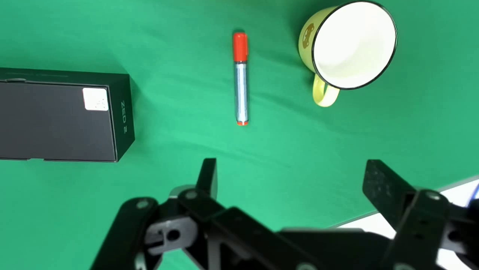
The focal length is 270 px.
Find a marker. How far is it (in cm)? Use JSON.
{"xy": [240, 38], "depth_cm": 35.9}
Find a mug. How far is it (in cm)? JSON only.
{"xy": [348, 36], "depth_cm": 37.3}
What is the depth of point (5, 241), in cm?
48.0
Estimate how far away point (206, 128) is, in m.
0.42
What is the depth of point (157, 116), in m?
0.41
